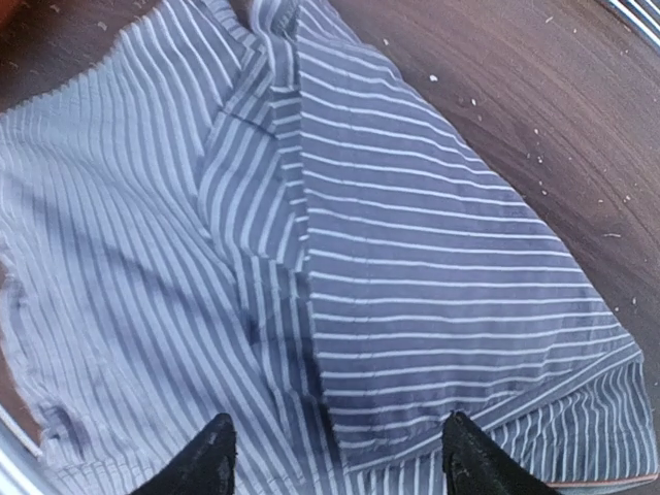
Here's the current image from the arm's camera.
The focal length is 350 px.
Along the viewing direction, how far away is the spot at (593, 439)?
11.8 cm
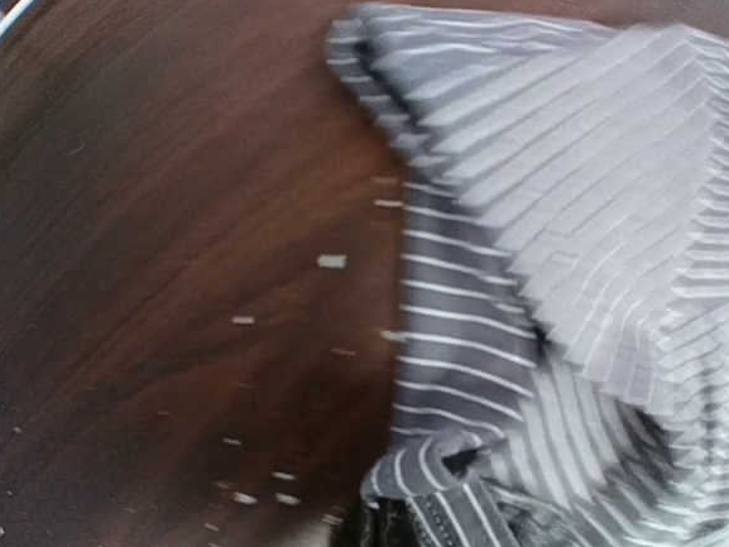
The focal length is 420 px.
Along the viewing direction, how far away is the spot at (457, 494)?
9.9 cm
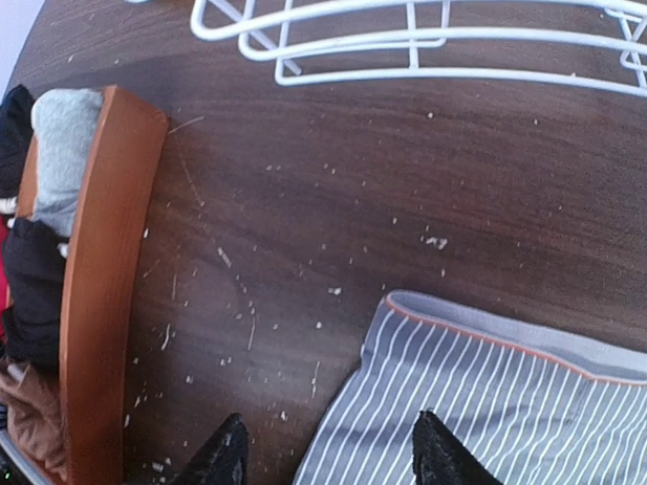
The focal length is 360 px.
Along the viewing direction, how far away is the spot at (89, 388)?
17.0 cm
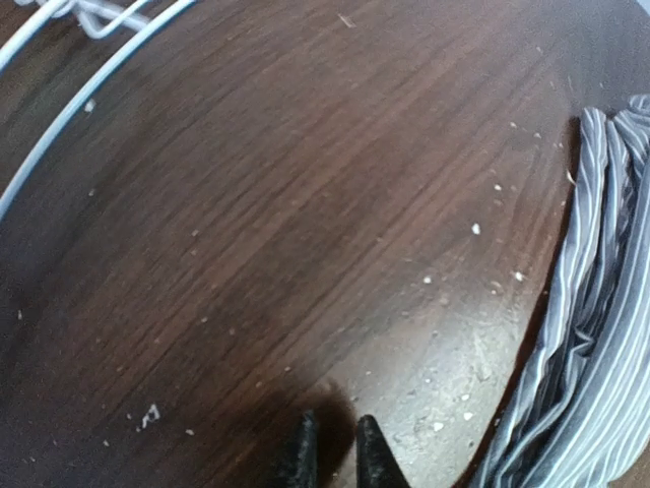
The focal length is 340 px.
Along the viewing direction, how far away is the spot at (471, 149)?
12.3 cm
